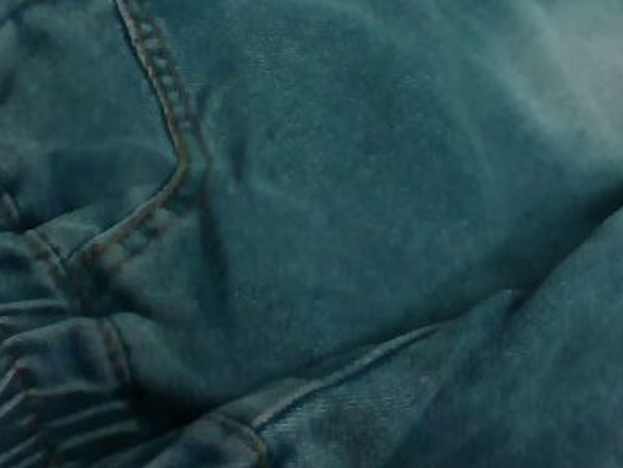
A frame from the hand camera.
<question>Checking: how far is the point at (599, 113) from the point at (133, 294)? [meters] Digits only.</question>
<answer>0.215</answer>
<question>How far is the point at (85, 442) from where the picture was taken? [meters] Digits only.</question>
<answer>0.220</answer>
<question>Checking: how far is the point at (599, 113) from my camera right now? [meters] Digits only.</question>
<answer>0.392</answer>
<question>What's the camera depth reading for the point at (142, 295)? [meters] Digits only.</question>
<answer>0.244</answer>
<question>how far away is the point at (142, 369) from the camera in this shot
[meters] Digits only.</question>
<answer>0.233</answer>
